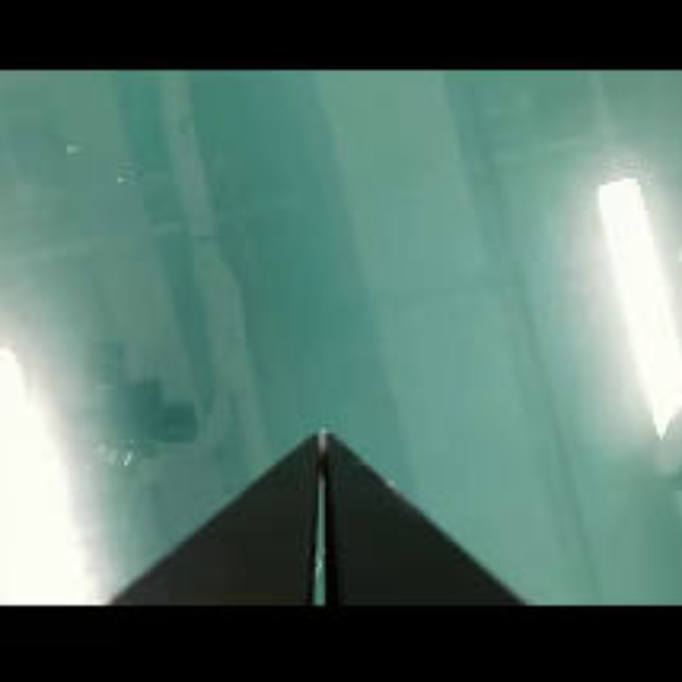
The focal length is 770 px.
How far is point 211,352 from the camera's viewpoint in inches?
17.49

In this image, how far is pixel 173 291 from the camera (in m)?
0.439

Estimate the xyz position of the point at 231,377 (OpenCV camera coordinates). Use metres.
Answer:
(-0.064, 0.021, 0.447)

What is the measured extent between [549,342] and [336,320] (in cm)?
14.3

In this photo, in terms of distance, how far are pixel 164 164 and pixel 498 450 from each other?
269 mm

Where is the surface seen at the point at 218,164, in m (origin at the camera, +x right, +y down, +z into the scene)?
(-0.071, -0.103, 0.446)

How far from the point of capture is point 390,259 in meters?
0.471

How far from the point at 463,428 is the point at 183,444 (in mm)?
173

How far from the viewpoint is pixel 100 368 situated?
42.8 cm

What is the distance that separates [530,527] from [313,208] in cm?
24.6

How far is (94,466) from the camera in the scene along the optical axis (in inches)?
16.81

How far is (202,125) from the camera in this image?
1.455 feet

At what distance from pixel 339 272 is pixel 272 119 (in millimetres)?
98

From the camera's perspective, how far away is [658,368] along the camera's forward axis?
51.8 centimetres

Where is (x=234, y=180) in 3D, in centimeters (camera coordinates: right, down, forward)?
(-6.2, -9.4, 44.8)

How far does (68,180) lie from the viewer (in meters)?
0.426

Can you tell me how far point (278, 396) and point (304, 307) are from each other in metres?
0.055

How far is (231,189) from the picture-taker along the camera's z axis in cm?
44.7
